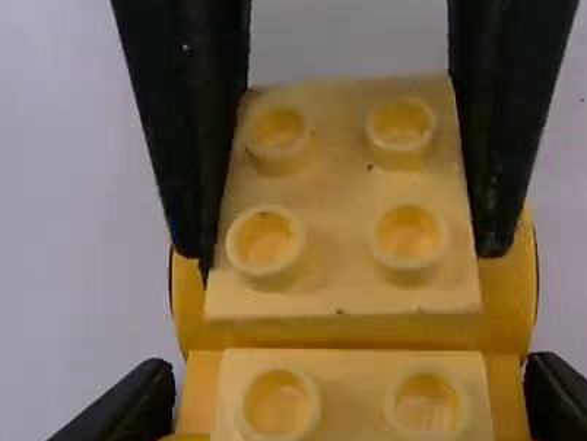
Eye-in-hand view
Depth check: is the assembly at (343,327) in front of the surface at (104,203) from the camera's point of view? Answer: yes
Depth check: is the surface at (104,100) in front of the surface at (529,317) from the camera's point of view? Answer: no
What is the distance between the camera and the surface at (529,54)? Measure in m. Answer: approximately 0.058 m
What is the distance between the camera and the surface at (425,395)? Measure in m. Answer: approximately 0.064 m
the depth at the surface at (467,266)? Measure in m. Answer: approximately 0.067 m
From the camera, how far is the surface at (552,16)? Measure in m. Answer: approximately 0.057 m
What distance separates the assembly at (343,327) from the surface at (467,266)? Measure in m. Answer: approximately 0.016 m
